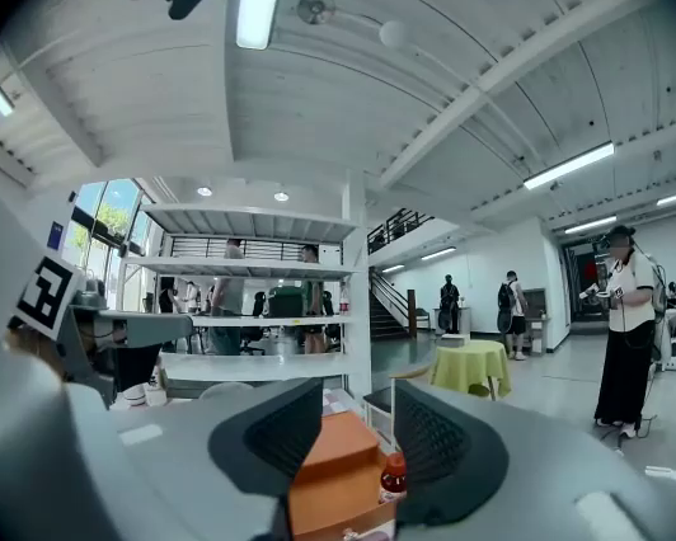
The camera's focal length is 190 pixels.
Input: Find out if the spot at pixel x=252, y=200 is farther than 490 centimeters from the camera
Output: Yes
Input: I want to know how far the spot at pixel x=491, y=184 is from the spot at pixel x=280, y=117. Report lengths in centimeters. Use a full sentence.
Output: distance from the spot at pixel x=491, y=184 to the spot at pixel x=280, y=117 is roughly 296.4 centimeters
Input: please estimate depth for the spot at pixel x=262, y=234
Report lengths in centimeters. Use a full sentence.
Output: In this image, the depth of the spot at pixel x=262, y=234 is roughly 190.7 centimeters.
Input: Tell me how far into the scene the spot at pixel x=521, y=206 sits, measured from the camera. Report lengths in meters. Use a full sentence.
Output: Along the camera's viewing axis, the spot at pixel x=521, y=206 is 2.541 meters out.
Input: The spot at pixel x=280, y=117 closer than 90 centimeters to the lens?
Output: No
